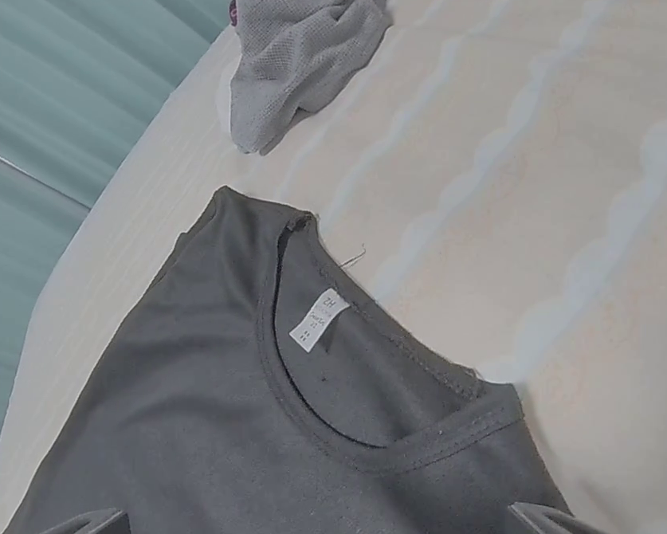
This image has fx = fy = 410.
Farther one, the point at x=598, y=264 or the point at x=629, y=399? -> The point at x=598, y=264.
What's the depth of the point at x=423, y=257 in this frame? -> 0.193 m.
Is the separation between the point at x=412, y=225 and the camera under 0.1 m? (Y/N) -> N.
